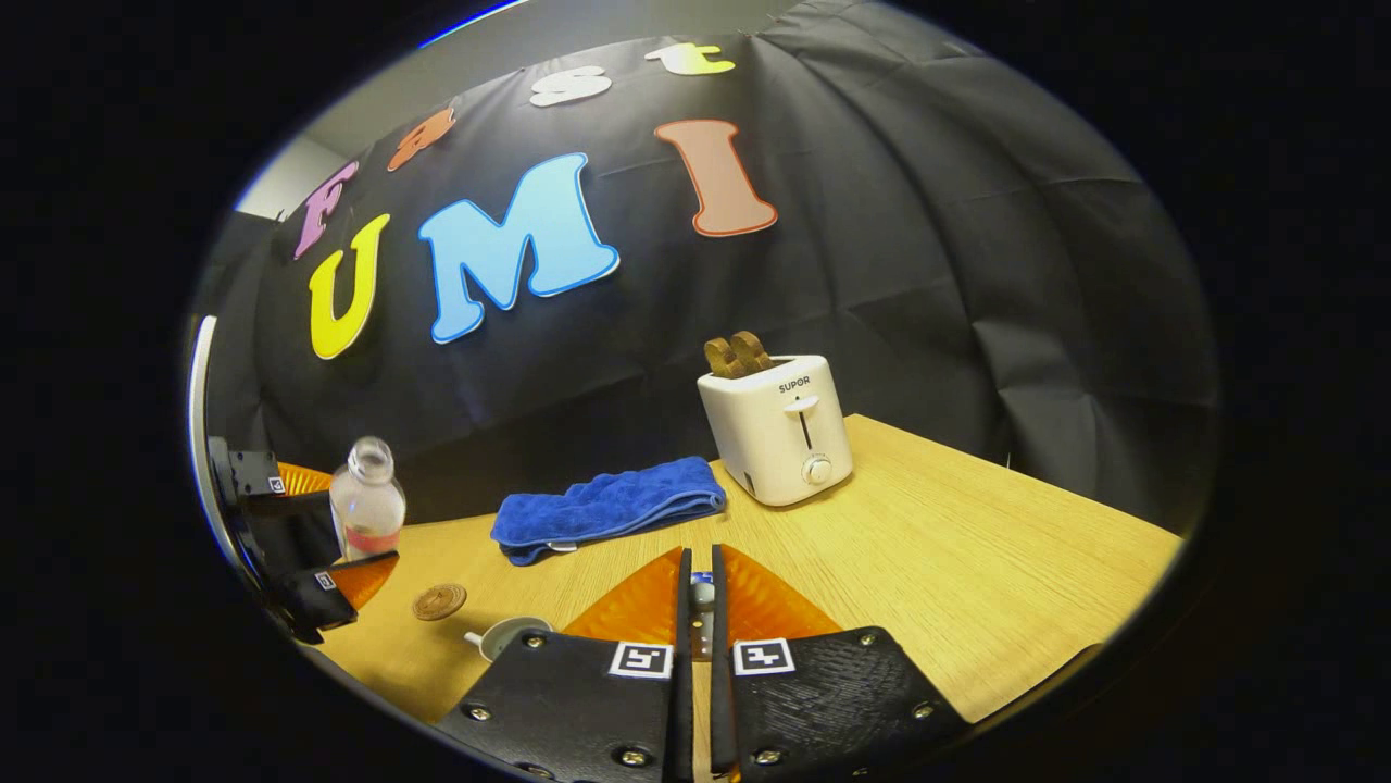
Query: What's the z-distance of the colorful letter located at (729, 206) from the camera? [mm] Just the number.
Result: 521
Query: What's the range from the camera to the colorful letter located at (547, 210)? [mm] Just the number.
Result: 473
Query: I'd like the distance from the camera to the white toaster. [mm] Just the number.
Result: 337
